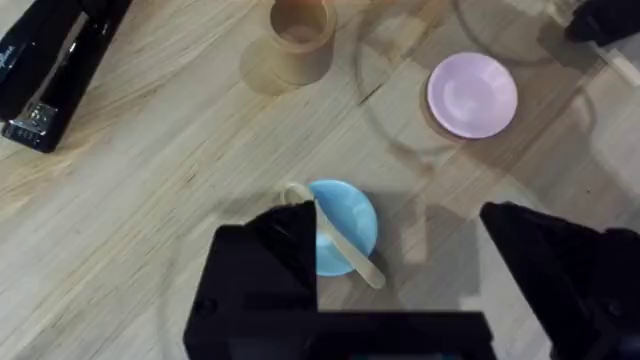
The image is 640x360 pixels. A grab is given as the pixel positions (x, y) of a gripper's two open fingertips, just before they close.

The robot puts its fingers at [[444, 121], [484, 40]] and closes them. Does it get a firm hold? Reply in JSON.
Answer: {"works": false, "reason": "finger_hits_object"}

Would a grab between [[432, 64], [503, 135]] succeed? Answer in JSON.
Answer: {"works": true}

